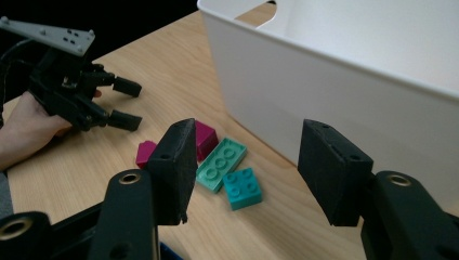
Query: How far should the jaws open to grab the small teal brick (centimeters)?
Result: 3.1 centimetres
Query: What's the depth to the flat green plate (centimeters)?
Result: 26.4 centimetres
